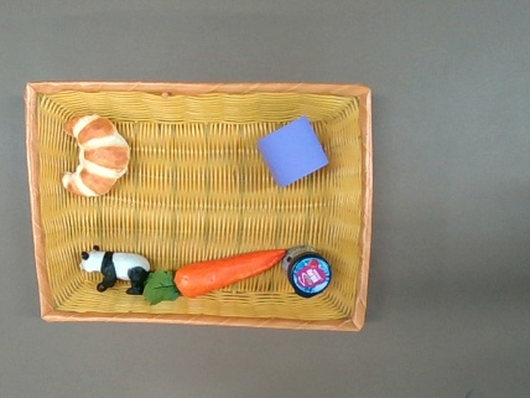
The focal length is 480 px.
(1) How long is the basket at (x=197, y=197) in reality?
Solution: 40.0 centimeters
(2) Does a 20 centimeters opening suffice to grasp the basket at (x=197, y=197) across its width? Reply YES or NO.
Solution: NO
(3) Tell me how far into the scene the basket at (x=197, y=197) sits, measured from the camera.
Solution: 61.6 centimeters
